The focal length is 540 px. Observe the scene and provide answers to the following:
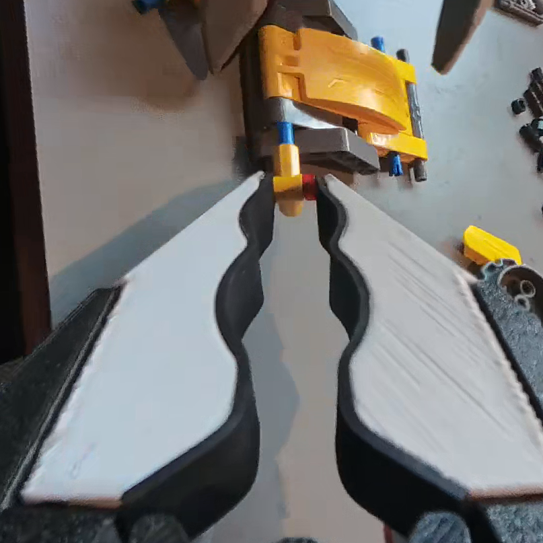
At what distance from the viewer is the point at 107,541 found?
63mm

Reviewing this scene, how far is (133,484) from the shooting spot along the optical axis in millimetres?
67

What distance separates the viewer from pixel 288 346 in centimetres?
16.6

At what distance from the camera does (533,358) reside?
0.08m

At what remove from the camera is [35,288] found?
141 millimetres

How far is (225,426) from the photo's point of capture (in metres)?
0.07

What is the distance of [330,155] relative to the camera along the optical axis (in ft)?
0.55

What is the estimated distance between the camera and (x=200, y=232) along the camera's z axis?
0.363 feet
